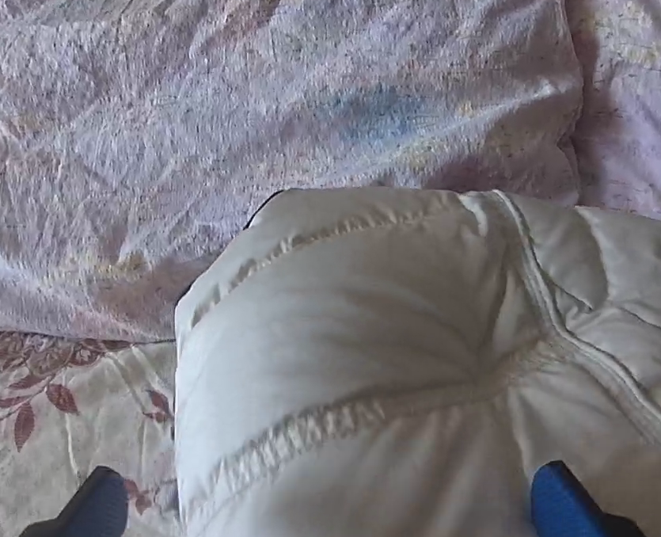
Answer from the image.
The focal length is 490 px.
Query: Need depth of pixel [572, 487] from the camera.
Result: 3.4 inches.
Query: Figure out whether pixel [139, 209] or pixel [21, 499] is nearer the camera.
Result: Pixel [21, 499].
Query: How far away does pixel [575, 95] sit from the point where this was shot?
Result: 11.8 inches.
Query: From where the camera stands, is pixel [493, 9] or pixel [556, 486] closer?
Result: Pixel [556, 486].
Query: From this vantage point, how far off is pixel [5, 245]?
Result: 11.8 inches.
